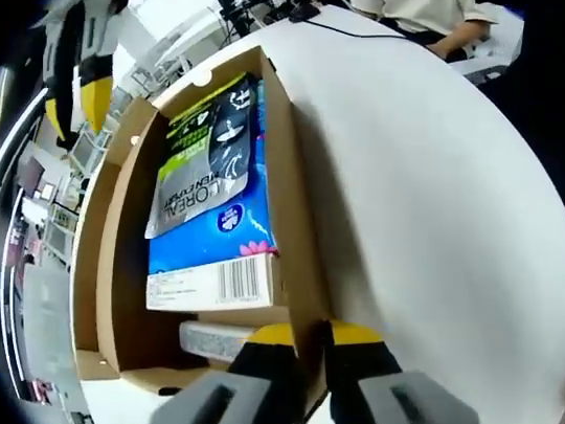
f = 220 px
Question: Estimate the camera's range to the point at (x=201, y=329). Answer in cm. Format: JSON
Answer: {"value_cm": 15.4}

Question: Let me know the depth of the point at (x=416, y=314). Answer in cm. Format: JSON
Answer: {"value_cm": 12.8}

Question: Would you say the point at (x=128, y=144) sits under 50 centimetres away from the camera? Format: JSON
Answer: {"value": true}

